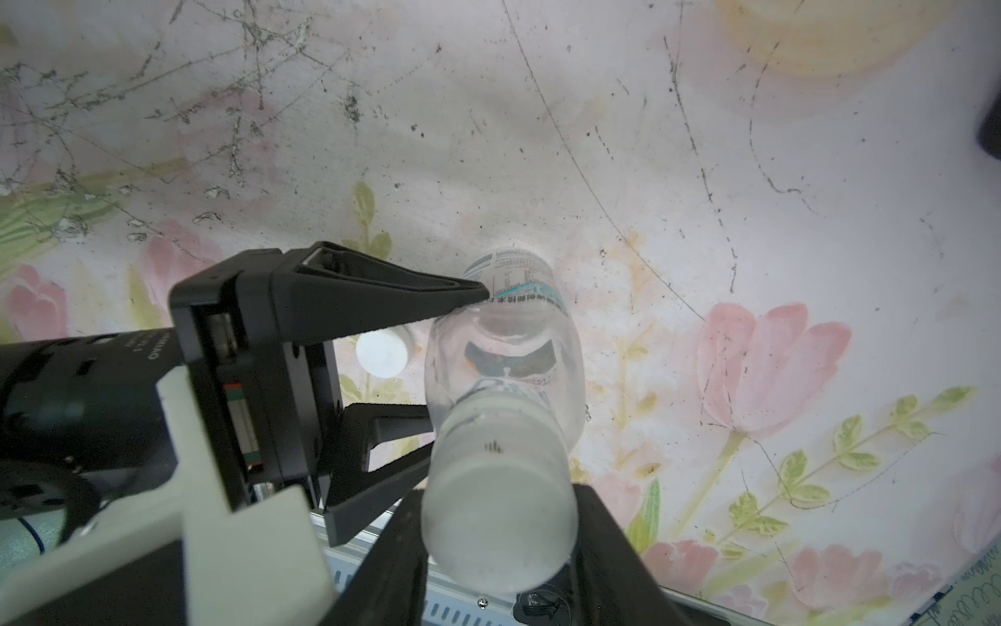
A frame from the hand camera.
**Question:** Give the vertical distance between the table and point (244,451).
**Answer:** Roughly 0.144m

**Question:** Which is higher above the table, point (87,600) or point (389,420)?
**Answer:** Point (87,600)

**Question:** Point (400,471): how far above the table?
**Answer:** Roughly 0.120m

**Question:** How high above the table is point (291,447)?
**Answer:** Roughly 0.140m

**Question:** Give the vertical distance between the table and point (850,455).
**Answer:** Roughly 0.000m

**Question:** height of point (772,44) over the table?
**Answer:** Roughly 0.000m

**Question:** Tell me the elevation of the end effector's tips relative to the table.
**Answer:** Roughly 0.164m

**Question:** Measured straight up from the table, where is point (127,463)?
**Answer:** Roughly 0.151m

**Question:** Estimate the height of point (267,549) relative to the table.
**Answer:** Roughly 0.194m

